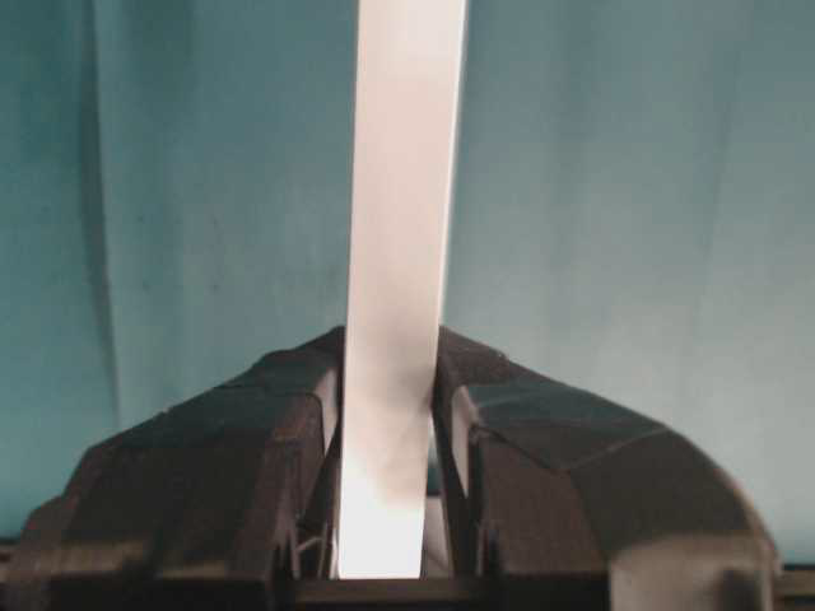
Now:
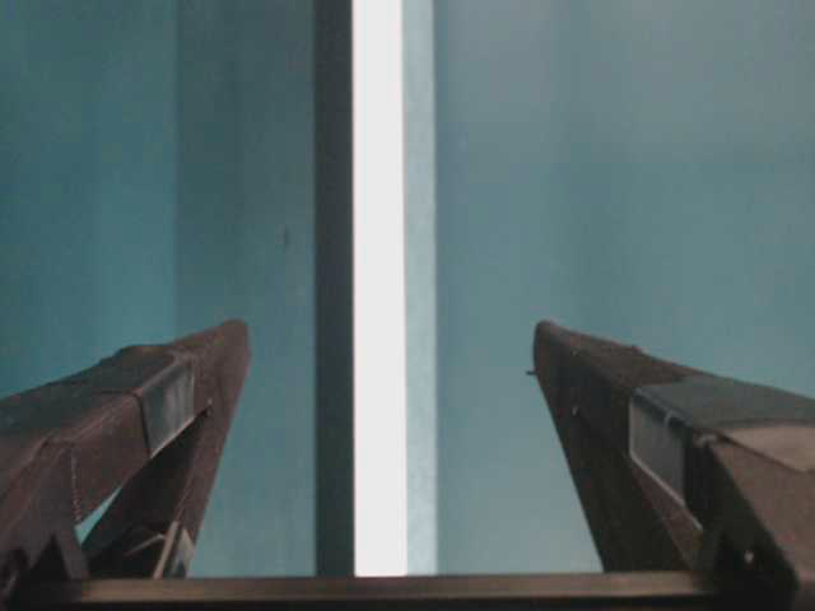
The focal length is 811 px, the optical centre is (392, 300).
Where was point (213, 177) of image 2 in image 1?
out of view
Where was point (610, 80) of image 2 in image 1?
out of view
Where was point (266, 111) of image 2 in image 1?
out of view
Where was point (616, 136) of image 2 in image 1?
out of view
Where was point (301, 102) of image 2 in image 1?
out of view
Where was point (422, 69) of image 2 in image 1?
out of view
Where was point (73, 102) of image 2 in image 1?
out of view
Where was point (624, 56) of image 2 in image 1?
out of view
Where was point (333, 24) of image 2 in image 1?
out of view
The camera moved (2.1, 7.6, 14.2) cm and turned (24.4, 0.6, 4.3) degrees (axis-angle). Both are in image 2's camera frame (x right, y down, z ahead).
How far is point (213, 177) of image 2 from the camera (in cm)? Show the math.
Match in image 1: out of view, so can't triangulate
Depth by eye ≈ 31.0 cm
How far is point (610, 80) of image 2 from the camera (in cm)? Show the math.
Match in image 1: out of view, so can't triangulate
Depth by eye ≈ 30.7 cm
